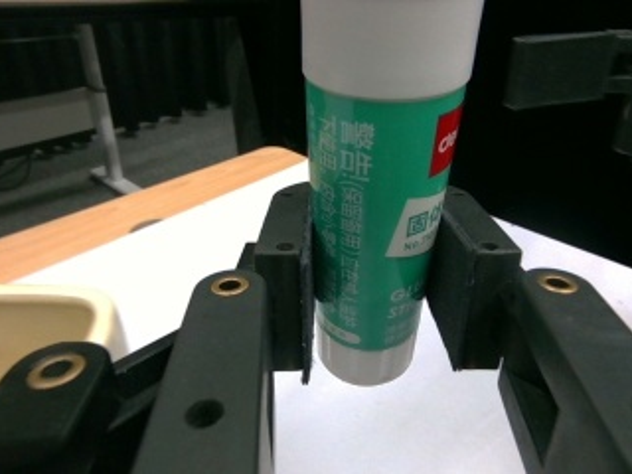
### How far from the camera would you say the spot at <561, 257> is, in cm?
Estimated at 38.9 cm.

### Distance, the spot at <356, 170> to the spot at <518, 68>, in cm?
~9.9 cm

### In terms of depth, which comes first from the camera: the spot at <158, 190> or the spot at <214, 129>?
Going with the spot at <158, 190>.

